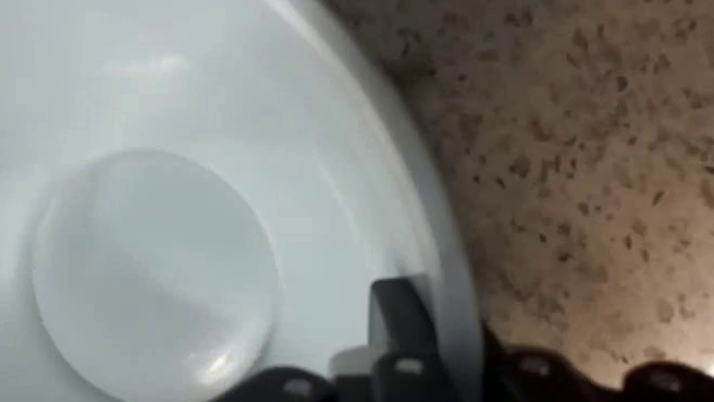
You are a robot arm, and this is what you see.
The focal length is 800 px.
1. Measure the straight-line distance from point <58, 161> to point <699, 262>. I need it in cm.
17 centimeters
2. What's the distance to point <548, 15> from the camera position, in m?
0.22 meters
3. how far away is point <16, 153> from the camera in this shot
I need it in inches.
8 inches
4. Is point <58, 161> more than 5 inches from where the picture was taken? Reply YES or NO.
YES
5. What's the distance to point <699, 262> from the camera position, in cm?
22 centimeters
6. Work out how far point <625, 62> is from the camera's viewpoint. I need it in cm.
22 centimeters
